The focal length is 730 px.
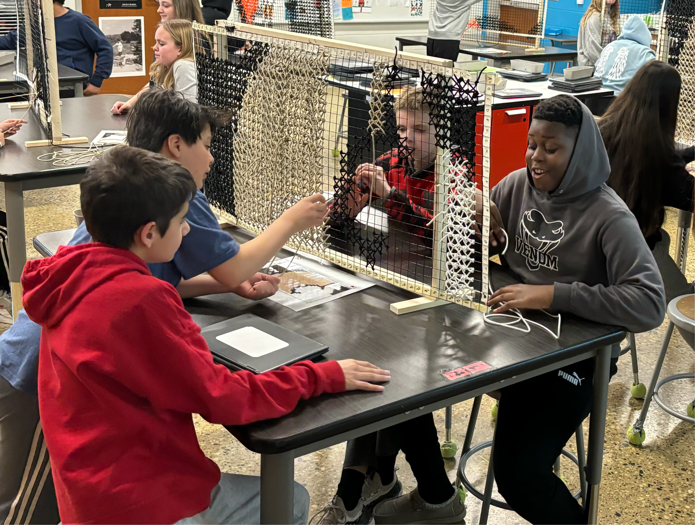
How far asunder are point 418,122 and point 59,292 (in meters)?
0.82

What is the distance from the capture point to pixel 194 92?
331cm

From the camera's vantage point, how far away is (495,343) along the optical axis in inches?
58.7

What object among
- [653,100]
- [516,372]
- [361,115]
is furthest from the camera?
[361,115]

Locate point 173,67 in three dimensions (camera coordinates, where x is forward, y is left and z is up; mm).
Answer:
(3377, 802, 897)

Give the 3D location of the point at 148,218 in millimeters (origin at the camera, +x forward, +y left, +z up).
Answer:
(1183, 322, 72)

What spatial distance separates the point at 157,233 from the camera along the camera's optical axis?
1203 millimetres

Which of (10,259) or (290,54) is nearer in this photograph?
(290,54)

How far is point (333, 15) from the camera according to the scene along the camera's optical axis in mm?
7863

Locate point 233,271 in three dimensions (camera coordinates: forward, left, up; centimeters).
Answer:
(161, 25, -2)

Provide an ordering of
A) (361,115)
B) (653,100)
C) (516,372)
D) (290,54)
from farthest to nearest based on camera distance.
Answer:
(361,115), (653,100), (290,54), (516,372)

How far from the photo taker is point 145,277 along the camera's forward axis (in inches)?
44.7

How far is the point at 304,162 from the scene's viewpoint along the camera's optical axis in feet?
5.94

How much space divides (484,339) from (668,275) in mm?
1254

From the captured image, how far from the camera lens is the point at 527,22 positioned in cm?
735

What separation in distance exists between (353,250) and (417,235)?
283 millimetres

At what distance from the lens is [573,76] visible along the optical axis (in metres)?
4.34

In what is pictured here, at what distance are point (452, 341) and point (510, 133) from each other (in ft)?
9.00

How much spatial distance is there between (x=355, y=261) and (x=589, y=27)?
16.0 feet

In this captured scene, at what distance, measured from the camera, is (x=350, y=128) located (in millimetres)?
1897

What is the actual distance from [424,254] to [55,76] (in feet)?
5.86

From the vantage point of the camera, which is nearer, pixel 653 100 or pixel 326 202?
pixel 326 202

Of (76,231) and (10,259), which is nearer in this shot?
(76,231)
